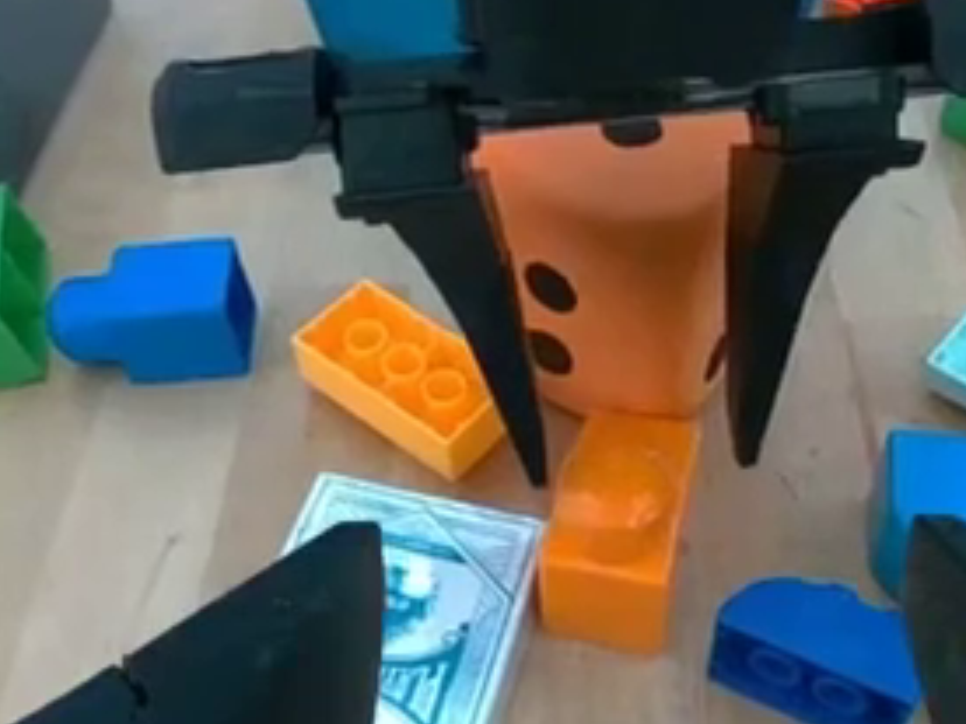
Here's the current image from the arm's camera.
**Depth of the orange brick at (628, 473) from the viewer? Round it. Write numbers in words.**
eleven inches

**Determine the length of the orange brick at (628, 473). Round it. Write numbers in words.**
two inches

